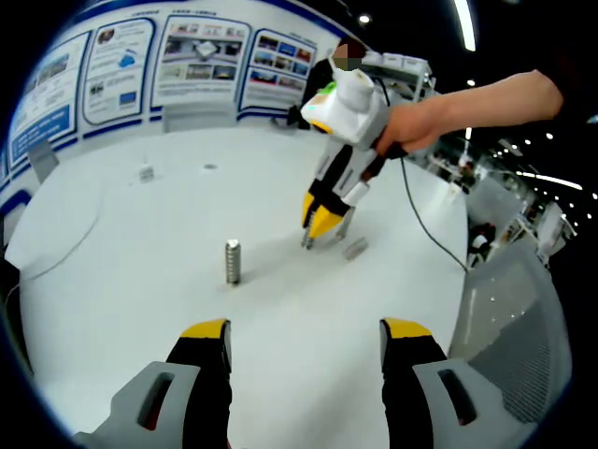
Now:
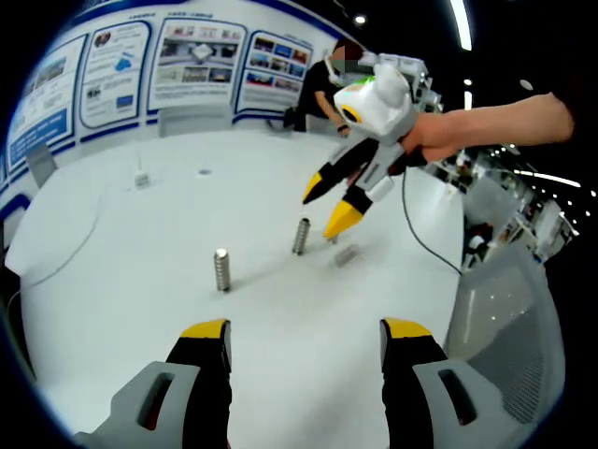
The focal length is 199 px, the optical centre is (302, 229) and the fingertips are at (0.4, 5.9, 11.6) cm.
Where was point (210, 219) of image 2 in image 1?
[217, 212]
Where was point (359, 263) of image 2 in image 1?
[367, 258]
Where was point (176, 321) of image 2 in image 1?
[182, 316]
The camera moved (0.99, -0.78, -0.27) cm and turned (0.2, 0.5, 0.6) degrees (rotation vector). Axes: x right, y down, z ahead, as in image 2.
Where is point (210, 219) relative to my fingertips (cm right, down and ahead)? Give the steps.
Same point in image 1: (217, 212)
Lens distortion: small
With the camera's turn undone = (217, 212) rotated by (-0.2, -0.5, -0.6) degrees = (215, 214)
Parallax in x = 215 − 210 = 5 px, too small to triangulate
Depth ≈ 30.5 cm
Right of the camera ≈ -15.2 cm
Down from the camera ≈ -1.6 cm
From the fingertips = (right, down, depth) − fingertips = (-15.2, -1.6, 30.5) − (0.4, 5.9, 11.6) = (-15.6, -7.5, 18.9) cm
If I closed now, would that point be between the fingertips? no
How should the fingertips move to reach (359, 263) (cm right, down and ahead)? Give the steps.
Same point in image 1: (367, 258)
Lens distortion: small
With the camera's turn undone = (367, 258) rotated by (-0.2, -0.5, -0.6) degrees = (365, 258)
Parallax in x = 365 − 359 = 6 px, too small to triangulate
Depth ≈ 29.7 cm
Right of the camera ≈ 8.9 cm
Down from the camera ≈ 5.3 cm
From the fingertips = (right, down, depth) − fingertips = (8.9, 5.3, 29.7) − (0.4, 5.9, 11.6) = (8.5, -0.6, 18.1) cm
If I closed now, would that point be between the fingertips? no
